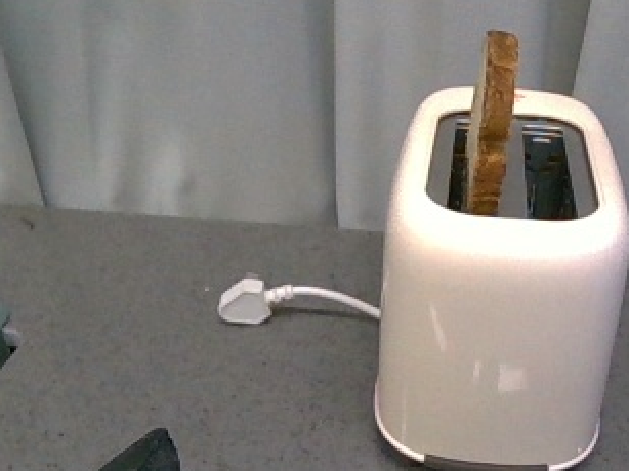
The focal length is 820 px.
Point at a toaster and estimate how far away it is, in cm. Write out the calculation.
Location: (502, 312)
Endpoints: (384, 275), (621, 292)
Size in pixels = √((621 − 384)² + (292 − 275)²) = 238 px
Actual size ≈ 12.2 cm
Distance from the camera = focal length × actual size / size in pixels = 820 × 12.2 / 238 = 42.0 cm
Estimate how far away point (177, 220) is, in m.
0.730
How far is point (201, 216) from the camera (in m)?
0.744
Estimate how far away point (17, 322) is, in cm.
59.3
